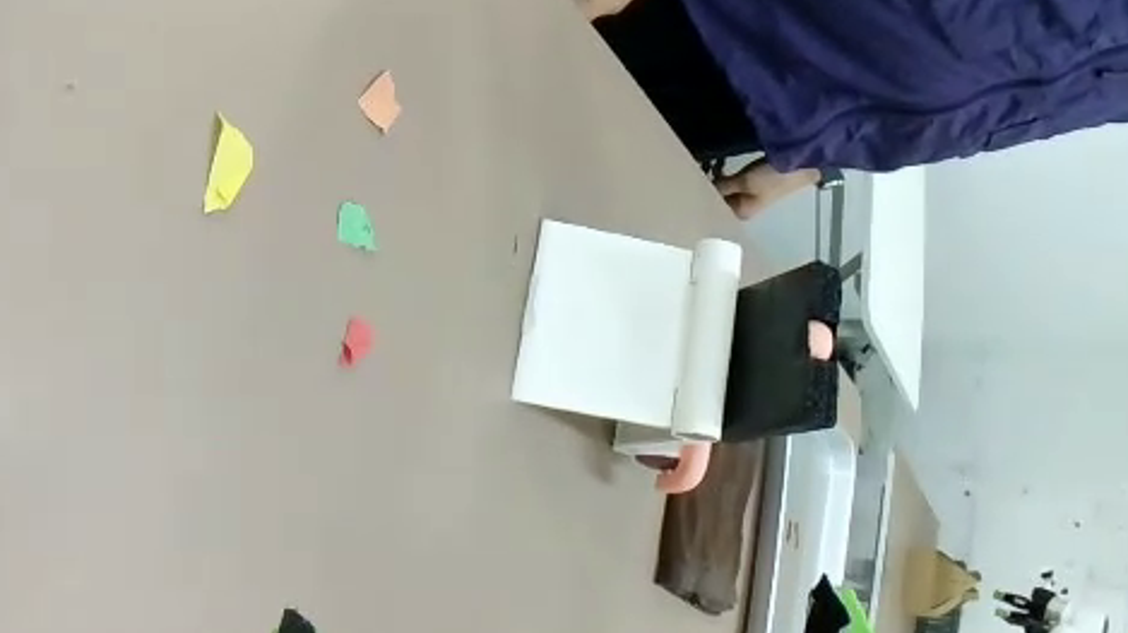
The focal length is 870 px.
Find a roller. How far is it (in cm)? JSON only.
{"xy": [710, 340], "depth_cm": 44.7}
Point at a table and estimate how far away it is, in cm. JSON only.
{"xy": [30, 504], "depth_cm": 23.7}
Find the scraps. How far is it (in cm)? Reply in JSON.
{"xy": [232, 164], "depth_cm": 29.6}
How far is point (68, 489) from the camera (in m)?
0.248
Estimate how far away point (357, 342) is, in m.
0.356
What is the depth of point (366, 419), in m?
0.363
